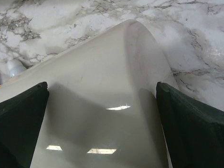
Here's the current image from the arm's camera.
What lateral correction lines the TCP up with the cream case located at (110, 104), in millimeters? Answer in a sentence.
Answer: With respect to the gripper tips, the lateral displacement of the cream case located at (110, 104) is 5 millimetres right.
